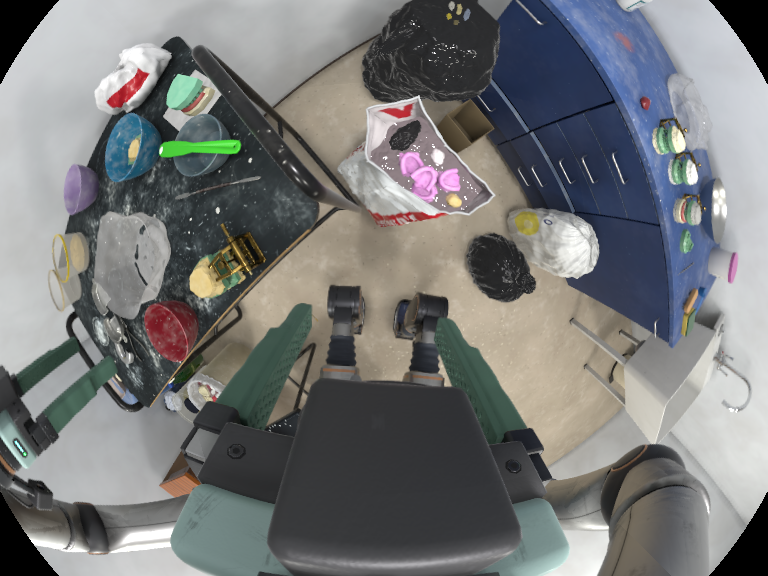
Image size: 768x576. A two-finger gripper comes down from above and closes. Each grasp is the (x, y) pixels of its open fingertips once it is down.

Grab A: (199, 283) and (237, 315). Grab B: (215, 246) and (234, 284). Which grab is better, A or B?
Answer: B

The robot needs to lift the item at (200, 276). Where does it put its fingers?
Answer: [[202, 248], [237, 281]]

